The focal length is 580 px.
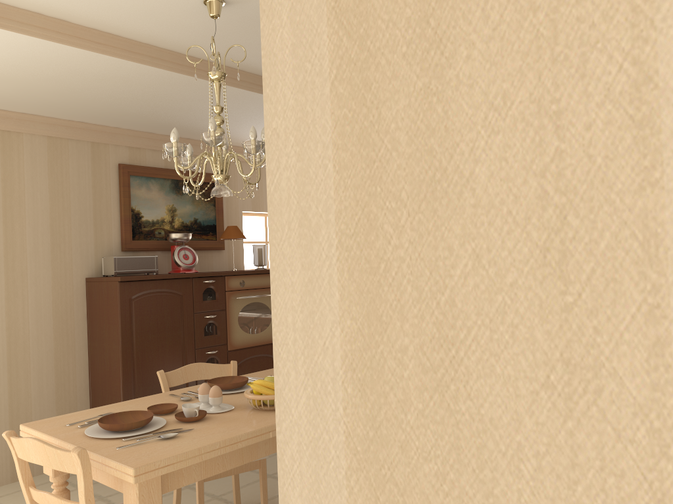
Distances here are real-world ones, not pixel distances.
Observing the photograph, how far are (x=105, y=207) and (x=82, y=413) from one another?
2282mm

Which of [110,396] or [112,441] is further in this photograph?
[110,396]

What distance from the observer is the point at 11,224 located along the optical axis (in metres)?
3.95

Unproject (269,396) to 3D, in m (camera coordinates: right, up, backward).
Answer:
(-0.28, -0.60, -2.40)

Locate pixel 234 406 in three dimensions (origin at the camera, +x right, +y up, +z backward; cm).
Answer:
(-44, -68, -255)

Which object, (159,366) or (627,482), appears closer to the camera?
(627,482)

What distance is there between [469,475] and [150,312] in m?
4.18

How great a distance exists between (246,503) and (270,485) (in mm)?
271

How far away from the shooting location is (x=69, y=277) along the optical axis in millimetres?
4233

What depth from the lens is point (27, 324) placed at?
4.00 metres

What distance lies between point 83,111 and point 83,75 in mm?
801

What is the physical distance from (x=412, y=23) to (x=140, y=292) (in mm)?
4128

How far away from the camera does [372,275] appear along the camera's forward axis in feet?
0.93

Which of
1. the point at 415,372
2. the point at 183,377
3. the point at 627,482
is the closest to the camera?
the point at 627,482

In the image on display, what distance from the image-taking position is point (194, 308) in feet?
14.6

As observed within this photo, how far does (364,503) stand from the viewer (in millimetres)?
289

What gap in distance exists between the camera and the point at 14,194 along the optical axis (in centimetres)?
397

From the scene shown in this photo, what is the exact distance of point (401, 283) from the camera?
0.89ft

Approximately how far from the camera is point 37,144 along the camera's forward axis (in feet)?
13.5

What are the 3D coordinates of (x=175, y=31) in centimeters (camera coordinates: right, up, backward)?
(-82, 113, -298)

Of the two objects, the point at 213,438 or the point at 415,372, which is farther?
the point at 213,438

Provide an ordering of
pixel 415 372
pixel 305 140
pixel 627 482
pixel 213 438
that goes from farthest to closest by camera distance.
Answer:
pixel 213 438
pixel 305 140
pixel 415 372
pixel 627 482

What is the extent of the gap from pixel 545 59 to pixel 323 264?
143 millimetres
